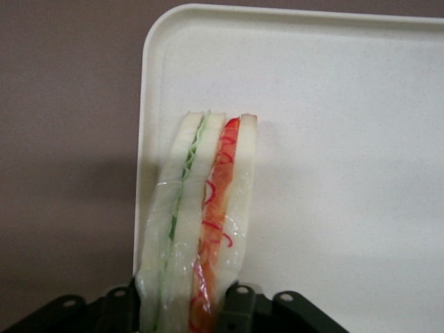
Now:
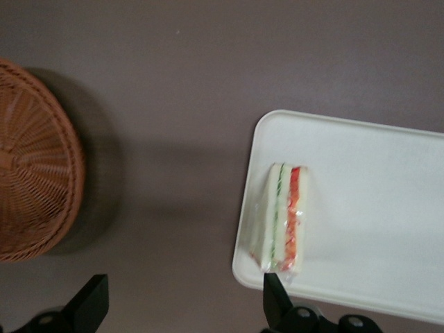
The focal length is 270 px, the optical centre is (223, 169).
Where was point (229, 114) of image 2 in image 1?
[95, 28]
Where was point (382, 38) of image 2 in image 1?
out of view
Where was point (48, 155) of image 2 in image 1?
out of view
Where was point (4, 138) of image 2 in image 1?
out of view
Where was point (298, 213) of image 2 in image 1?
[229, 208]
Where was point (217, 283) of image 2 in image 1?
out of view
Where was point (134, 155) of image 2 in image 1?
out of view
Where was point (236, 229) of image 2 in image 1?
[133, 253]
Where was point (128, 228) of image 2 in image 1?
out of view
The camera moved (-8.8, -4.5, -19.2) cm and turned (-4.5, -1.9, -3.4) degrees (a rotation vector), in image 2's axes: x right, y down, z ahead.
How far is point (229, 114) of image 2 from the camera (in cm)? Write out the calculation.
In image 1: (95, 28)
Lens distortion: small
With the camera's turn undone = (95, 28) rotated by (4.5, 1.9, 3.4) degrees = (110, -5)
Disparity in x = 110 - 229 = -119 px
Pixels from centre = 110 - 223 = -113 px
Depth = (focal length × move right - pixels from centre × move ahead) / disparity = (270 × (-8.8) - (-113) × (-19.2)) / (-119) = (-2376 - 2169.6) / (-119) = -4545.6 / (-119) = 38.2 cm
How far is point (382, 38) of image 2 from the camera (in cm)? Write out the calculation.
In image 1: out of view, so can't triangulate
Depth by eye ≈ 34.2 cm
